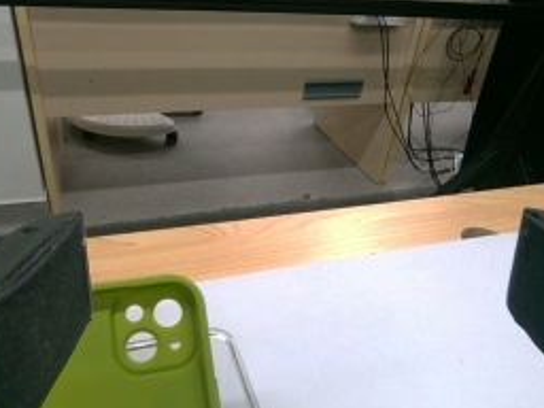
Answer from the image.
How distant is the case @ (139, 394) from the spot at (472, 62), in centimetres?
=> My estimate is 172.7 centimetres.
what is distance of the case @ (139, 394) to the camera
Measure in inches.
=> Roughly 7.4 inches.
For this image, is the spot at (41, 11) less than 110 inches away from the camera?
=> Yes
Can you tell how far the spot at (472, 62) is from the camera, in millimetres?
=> The spot at (472, 62) sits about 1631 millimetres away.
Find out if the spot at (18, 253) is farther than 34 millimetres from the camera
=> Yes
